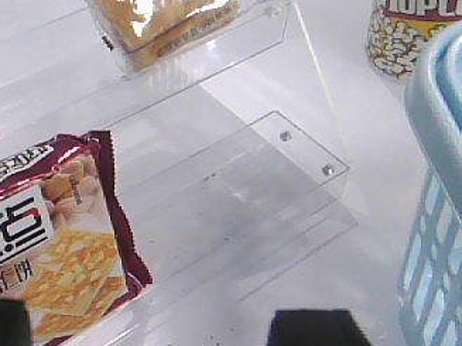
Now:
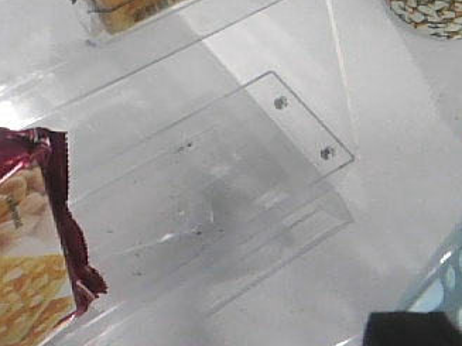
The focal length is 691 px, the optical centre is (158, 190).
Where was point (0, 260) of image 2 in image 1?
[66, 231]
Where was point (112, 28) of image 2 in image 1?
[140, 64]
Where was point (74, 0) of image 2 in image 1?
[111, 48]
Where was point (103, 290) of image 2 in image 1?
[149, 281]
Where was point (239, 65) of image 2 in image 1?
[251, 115]
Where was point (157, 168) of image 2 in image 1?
[189, 194]
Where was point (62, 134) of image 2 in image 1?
[108, 132]
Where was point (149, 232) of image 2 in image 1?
[184, 241]
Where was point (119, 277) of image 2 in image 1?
[162, 274]
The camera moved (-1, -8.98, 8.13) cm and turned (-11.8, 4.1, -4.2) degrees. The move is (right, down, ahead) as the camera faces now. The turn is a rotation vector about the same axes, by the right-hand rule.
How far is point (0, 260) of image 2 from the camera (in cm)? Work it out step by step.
Same point in image 1: (66, 231)
Lens distortion: small
With the camera's turn undone = (66, 231) rotated by (11.8, -4.1, 4.2) degrees = (16, 79)
Shift in y = 79 - 260 = -181 px
Pixels from centre = 79 - 190 = -111 px
Depth = (focal length * move down - pixels from centre * move ahead) / shift = (691 * (-8.98) - (-111) * 8.13) / (-181) = (-6205.18 - (-902.43)) / (-181) = -5302.75 / (-181) = 29.3 cm
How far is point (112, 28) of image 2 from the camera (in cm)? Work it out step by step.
Same point in image 1: (140, 64)
Lens distortion: small
With the camera's turn undone = (140, 64) rotated by (11.8, -4.1, 4.2) degrees = (103, -95)
Shift in y = -95 - 28 = -123 px
Pixels from centre = -95 - 190 = -285 px
Depth = (focal length * move down - pixels from centre * move ahead) / shift = (691 * (-8.98) - (-285) * 8.13) / (-123) = (-6205.18 - (-2317.05)) / (-123) = -3888.13 / (-123) = 31.6 cm
